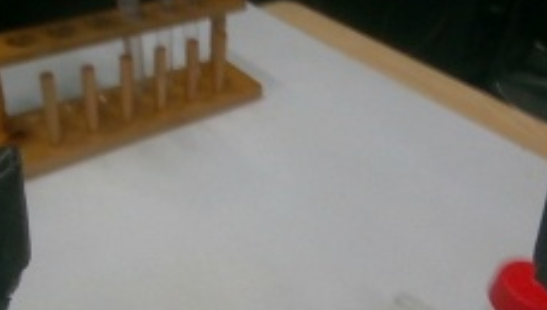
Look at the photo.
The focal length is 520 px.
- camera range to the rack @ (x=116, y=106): 425mm
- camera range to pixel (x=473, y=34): 1668mm
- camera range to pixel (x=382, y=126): 477mm
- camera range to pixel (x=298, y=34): 617mm
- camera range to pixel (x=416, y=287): 334mm
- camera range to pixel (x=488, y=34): 1688mm
